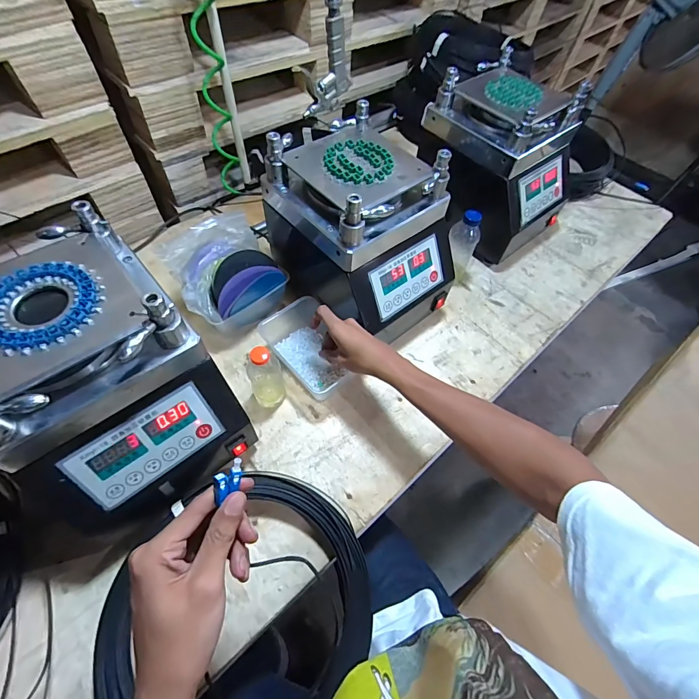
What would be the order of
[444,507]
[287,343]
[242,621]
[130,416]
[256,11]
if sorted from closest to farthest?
[130,416], [242,621], [287,343], [256,11], [444,507]

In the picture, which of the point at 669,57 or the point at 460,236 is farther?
the point at 669,57

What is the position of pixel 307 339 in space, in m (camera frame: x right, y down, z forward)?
(-0.079, -0.018, 0.689)

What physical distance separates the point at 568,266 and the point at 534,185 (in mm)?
231

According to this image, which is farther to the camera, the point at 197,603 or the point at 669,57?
the point at 669,57

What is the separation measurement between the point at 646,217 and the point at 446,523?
3.629ft

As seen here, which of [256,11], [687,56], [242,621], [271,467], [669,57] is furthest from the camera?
[669,57]

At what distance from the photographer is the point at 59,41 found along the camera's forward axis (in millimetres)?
631

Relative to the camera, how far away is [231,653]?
451mm

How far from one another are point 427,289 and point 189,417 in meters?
0.424

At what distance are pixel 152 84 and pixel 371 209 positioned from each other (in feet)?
2.046

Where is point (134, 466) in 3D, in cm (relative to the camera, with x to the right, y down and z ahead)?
(-25.0, 13.6, 42.3)

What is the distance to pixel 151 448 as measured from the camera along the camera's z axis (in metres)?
0.430

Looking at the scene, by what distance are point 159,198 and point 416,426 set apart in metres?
0.906

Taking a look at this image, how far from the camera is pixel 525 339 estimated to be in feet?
2.425

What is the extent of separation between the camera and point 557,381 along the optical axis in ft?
5.262

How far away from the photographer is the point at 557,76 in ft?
6.737

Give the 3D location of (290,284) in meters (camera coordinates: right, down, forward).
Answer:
(-0.121, -0.134, 0.748)

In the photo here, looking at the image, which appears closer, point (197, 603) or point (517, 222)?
point (197, 603)

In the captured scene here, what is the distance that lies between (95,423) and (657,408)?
1.117 meters

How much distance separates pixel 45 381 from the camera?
337 mm

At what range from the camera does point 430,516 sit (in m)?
1.276

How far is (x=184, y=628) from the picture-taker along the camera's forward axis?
242 mm
